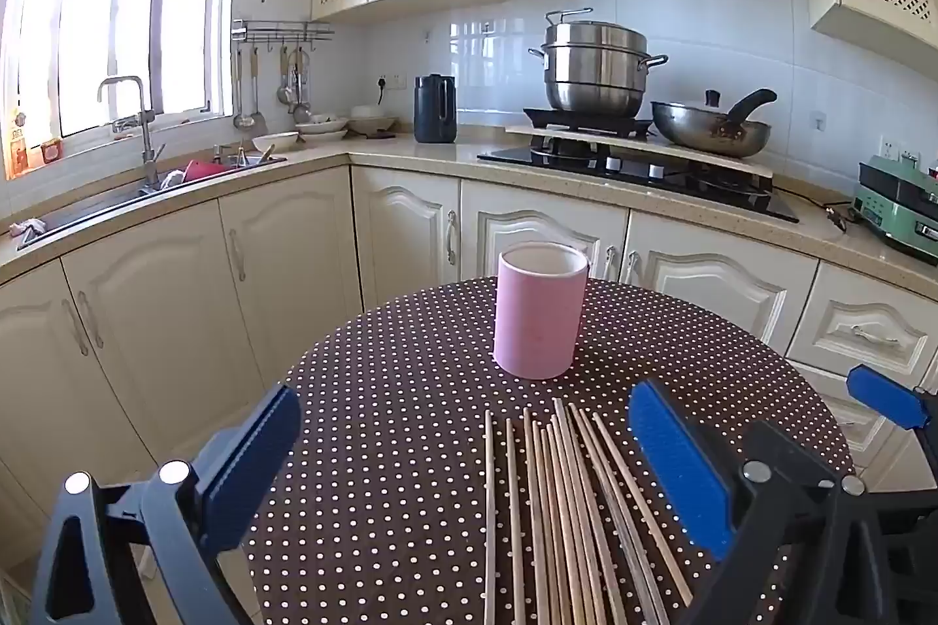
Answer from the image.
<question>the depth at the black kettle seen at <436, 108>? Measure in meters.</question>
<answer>1.235</answer>
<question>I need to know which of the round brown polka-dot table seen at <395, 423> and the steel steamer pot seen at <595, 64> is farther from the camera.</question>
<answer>steel steamer pot</answer>
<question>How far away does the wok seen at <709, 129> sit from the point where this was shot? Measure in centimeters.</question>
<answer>71.9</answer>
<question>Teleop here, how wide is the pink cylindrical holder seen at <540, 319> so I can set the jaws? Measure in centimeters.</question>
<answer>7.9</answer>
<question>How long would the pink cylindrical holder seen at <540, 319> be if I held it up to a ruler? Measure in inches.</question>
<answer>5.3</answer>
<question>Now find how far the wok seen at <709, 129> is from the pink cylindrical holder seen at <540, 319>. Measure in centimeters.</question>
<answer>69.0</answer>
